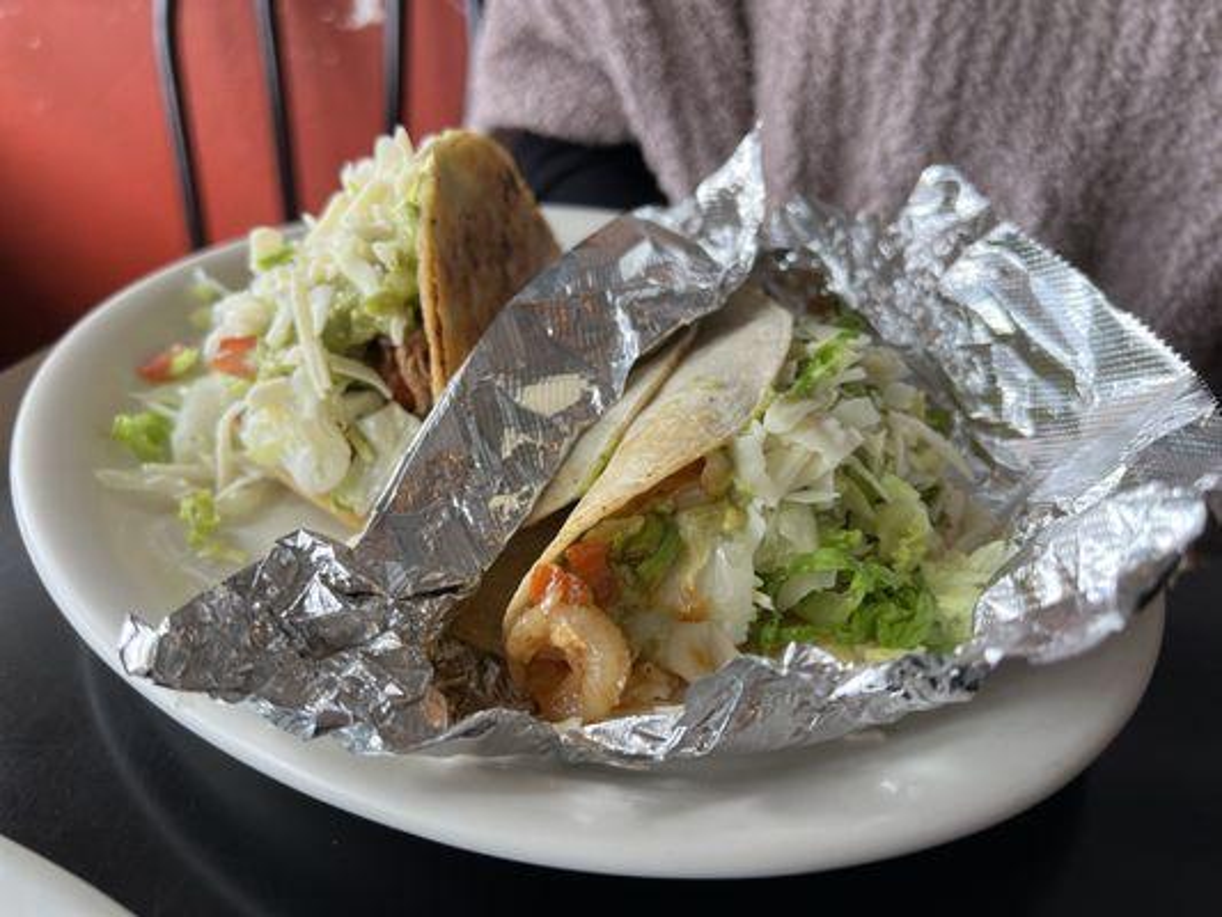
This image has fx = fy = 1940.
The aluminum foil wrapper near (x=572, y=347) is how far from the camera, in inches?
20.0 inches
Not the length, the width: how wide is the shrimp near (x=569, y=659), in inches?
1.2 inches
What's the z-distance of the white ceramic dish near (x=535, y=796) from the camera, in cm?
40.2 centimeters
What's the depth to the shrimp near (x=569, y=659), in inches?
17.3 inches
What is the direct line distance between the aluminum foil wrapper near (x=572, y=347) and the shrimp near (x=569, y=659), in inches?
3.9 inches
